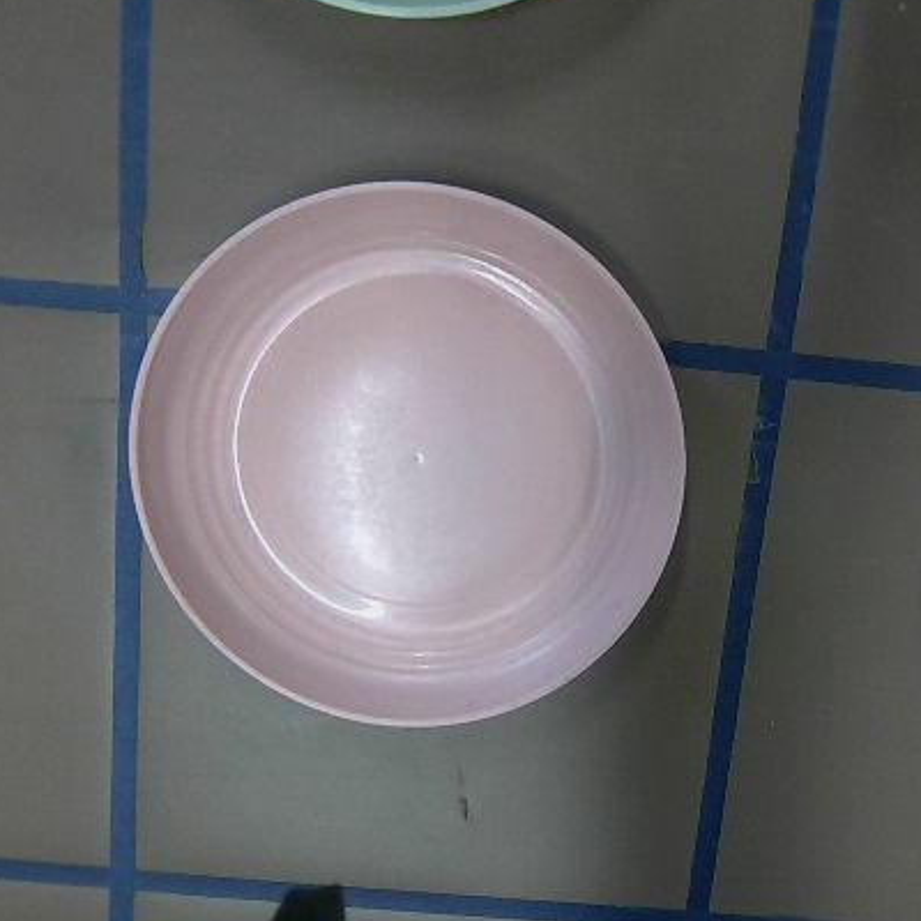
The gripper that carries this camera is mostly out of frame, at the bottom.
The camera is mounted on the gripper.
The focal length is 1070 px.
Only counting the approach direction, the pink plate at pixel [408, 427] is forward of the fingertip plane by 26 cm.
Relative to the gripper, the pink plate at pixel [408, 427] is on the left.
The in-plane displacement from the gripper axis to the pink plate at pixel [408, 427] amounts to 8 cm left and 7 cm up.
